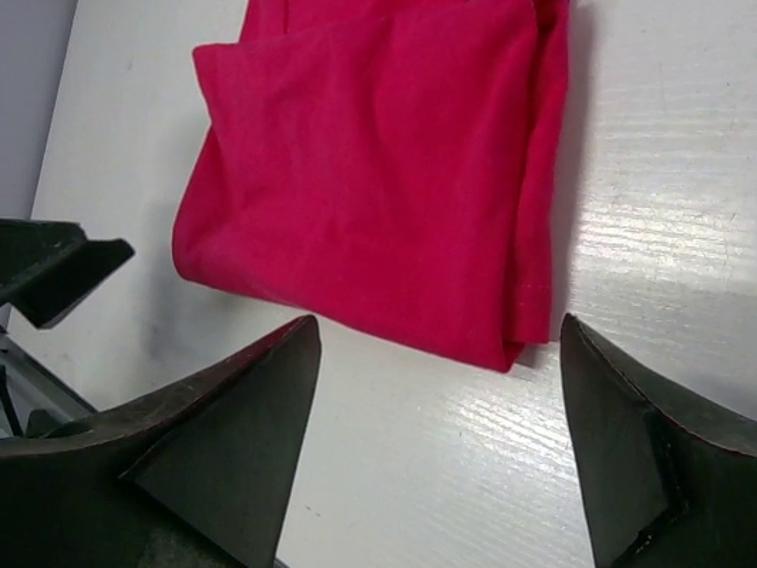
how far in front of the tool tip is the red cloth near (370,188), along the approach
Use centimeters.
About 11.0 cm

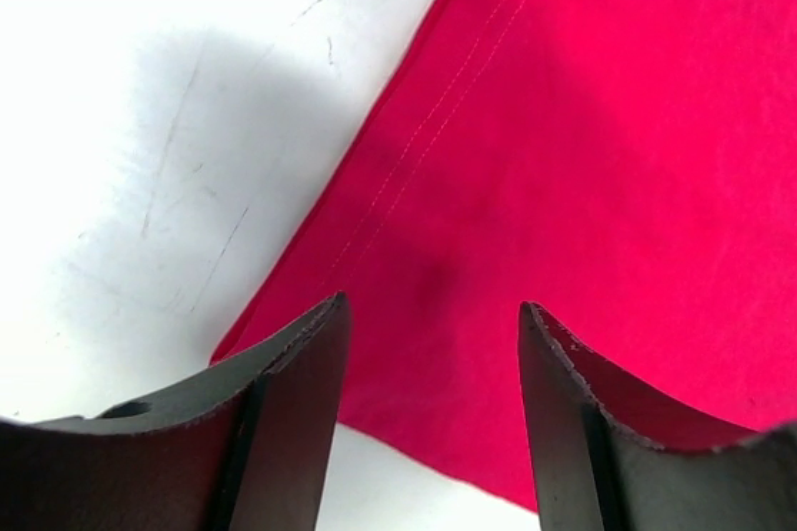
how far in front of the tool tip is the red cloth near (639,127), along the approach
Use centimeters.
About 9.7 cm

